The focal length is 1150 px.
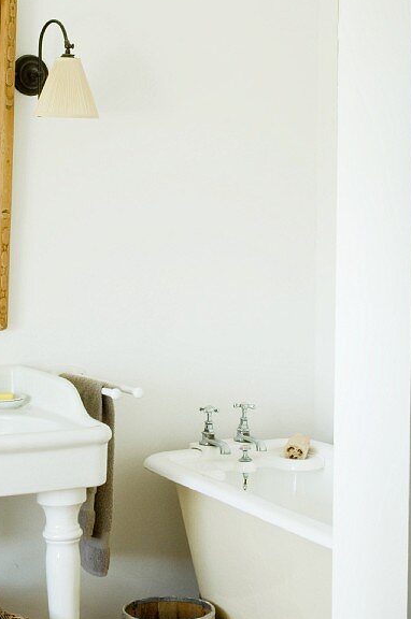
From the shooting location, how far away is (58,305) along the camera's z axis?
3.73m

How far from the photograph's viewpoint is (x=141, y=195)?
3846 mm

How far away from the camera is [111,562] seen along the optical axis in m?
3.90

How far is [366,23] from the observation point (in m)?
1.91

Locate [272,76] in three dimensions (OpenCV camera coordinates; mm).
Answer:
(243, -834, 4070)

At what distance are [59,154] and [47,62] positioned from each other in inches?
11.7

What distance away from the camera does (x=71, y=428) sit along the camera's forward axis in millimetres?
3236

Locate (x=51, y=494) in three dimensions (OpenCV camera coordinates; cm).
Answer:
(-43, 51, 323)

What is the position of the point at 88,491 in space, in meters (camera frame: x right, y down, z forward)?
(-0.35, 0.54, 3.44)

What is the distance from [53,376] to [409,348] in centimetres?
185

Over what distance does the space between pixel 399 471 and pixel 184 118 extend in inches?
88.2

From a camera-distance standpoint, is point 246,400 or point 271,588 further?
point 246,400

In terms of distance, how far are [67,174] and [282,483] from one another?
1238 mm

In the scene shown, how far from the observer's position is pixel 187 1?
3858 mm

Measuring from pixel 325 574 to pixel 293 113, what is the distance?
171cm

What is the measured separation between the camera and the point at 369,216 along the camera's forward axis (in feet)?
6.33

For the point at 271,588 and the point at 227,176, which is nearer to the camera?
the point at 271,588

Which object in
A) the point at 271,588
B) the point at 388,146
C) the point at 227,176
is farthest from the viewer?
the point at 227,176

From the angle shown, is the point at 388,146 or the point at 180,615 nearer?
the point at 388,146

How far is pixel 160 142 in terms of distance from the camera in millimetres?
3863

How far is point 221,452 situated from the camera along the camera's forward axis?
381 centimetres

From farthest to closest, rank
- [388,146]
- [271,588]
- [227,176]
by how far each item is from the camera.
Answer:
[227,176]
[271,588]
[388,146]

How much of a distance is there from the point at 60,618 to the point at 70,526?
0.26m
